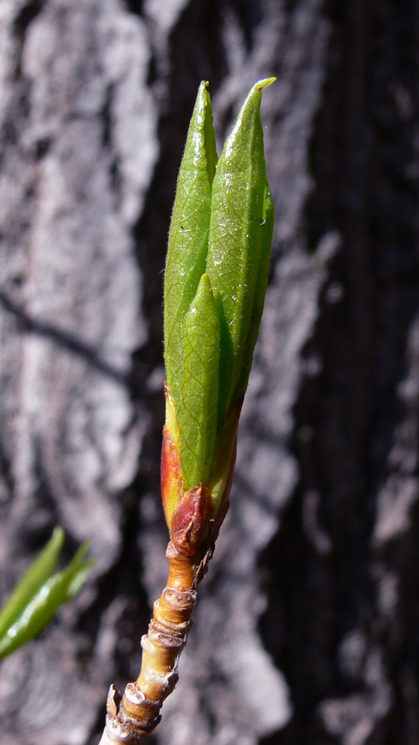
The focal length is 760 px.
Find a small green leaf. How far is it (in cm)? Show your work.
Location: (238, 239)
Edge pixels: (220, 421), (259, 81)
Size in pixels = sqrt((259 - 220)^2 + (421 - 81)^2) = 342 px
Physical size ≈ 2.5 cm
Depth = focal length * physical size / size in pixels = 760 * 2.5 / 342 = 5.6 cm
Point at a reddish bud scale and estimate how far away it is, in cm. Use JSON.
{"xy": [192, 521], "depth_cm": 5.7}
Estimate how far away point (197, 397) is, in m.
0.056
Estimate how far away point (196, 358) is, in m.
0.055
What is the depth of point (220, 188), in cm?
5.5
